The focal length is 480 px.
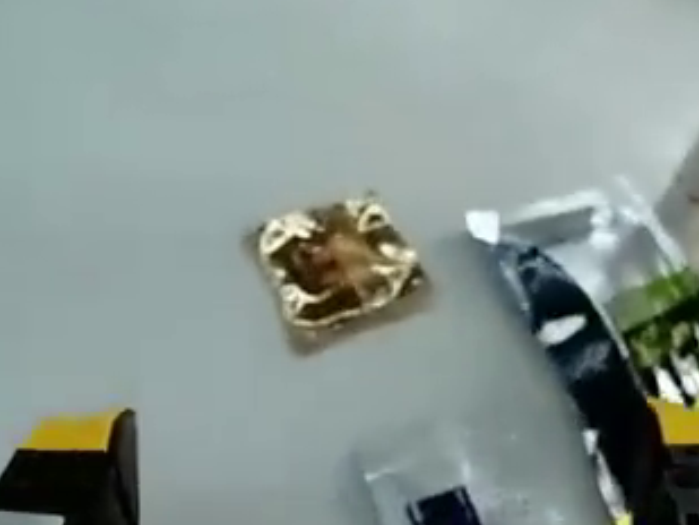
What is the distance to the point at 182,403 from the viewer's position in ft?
0.552

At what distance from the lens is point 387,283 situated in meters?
0.203

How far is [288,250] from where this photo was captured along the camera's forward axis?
0.210 meters

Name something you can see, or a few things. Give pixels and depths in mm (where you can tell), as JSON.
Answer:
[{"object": "silvery-green pouch", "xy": [627, 311], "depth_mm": 195}, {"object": "small clear sachet", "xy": [439, 517]}, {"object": "gold packet", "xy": [335, 270], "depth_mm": 205}]

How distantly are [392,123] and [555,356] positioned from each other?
0.511 feet

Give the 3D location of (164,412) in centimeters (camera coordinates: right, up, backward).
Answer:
(-7.0, -5.8, -16.6)

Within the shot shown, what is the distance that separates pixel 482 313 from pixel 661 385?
0.090 metres

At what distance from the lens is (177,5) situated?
33.6 centimetres

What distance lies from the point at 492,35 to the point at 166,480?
1.190 ft

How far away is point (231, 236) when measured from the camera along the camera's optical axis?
0.696ft

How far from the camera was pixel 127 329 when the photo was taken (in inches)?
7.19

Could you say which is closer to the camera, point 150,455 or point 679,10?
point 150,455

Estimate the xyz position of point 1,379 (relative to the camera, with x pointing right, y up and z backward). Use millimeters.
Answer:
(-149, -54, -162)

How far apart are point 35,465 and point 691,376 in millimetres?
240

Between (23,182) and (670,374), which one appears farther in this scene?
(23,182)

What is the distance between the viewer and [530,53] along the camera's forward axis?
1.072ft

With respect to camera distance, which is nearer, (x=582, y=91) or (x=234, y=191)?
(x=234, y=191)

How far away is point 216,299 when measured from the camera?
194 millimetres
